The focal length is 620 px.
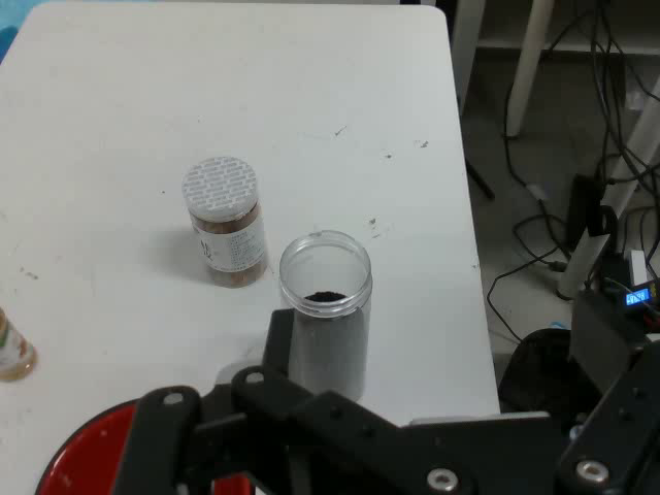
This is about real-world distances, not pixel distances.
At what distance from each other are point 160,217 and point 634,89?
4.304ft

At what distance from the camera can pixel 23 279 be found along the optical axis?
0.616 metres

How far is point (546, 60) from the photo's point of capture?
5.440 ft

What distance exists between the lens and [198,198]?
1.712 ft

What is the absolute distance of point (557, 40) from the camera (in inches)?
52.91

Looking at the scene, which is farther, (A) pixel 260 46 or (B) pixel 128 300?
(A) pixel 260 46

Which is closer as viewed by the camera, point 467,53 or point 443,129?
point 443,129

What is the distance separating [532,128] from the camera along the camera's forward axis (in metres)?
1.507

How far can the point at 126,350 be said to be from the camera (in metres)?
0.569

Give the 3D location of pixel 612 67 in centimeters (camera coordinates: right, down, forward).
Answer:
(70.9, -45.5, 159.1)

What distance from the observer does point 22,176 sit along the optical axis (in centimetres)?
69.8

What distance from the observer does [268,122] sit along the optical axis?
29.54 inches

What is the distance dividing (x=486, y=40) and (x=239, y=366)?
1113mm

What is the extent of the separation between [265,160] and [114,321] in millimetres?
245

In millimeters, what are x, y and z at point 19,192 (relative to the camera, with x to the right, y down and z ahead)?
(-339, -60, 684)

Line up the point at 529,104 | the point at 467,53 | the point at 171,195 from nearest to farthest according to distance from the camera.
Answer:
1. the point at 171,195
2. the point at 467,53
3. the point at 529,104

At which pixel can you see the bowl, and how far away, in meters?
[94,458], 0.468 meters

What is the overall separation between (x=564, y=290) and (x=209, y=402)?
117.3 cm
